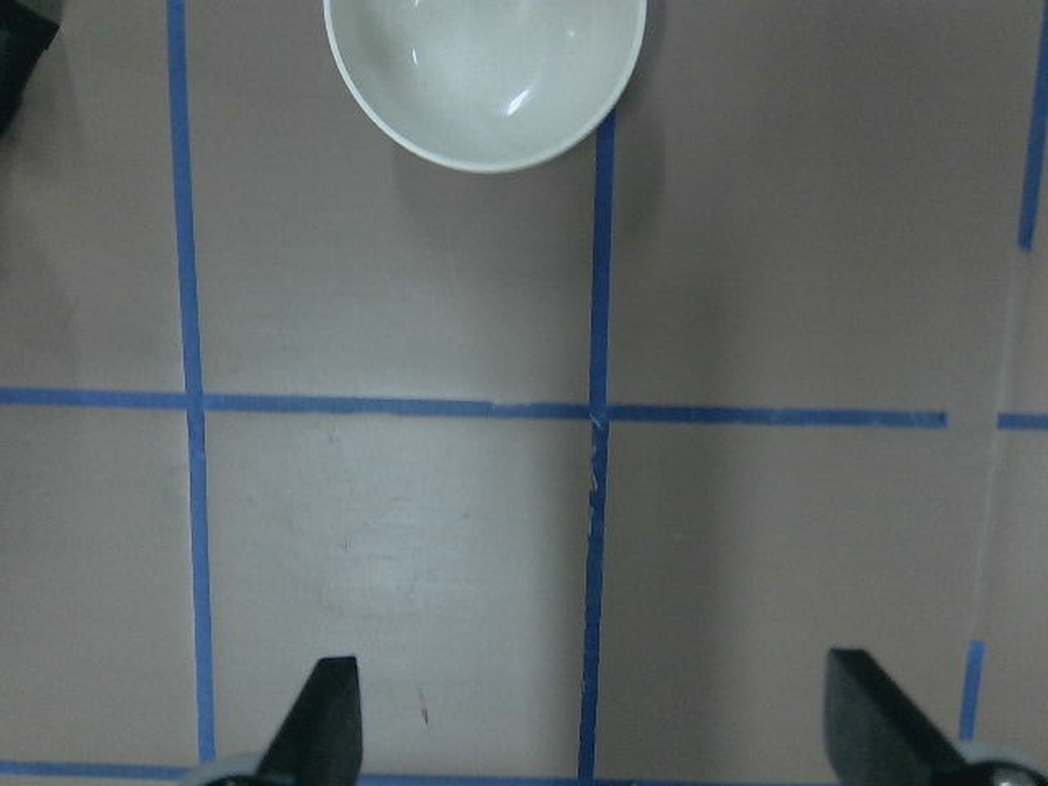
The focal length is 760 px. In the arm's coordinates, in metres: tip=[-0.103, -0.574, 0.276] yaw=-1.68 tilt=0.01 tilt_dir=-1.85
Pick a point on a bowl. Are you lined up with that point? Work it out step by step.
Bowl: at (485, 85)
Going straight down, the gripper lands at: (548, 436)
Error right in the picture ≈ -0.030 m
Error up in the picture ≈ 0.199 m
Picture right, in the arm's axes = (cos(yaw), sin(yaw)) = (cos(-1.68), sin(-1.68)) = (-0.109, -0.994)
Picture up, in the arm's axes = (-sin(yaw), cos(yaw)) = (0.994, -0.109)
Move = error right * picture right + error up * picture up = -0.030 * (-0.109, -0.994) + 0.199 * (0.994, -0.109) = (0.201, 0.008) m
Target = tip + move = (-0.103, -0.574) + (0.201, 0.008) = (0.098, -0.566) m
Length of the move = sqrt(0.201^2 + 0.008^2) = 0.201 m
Lined up (within 0.02 m)? 0.201 >= 0.02, so no
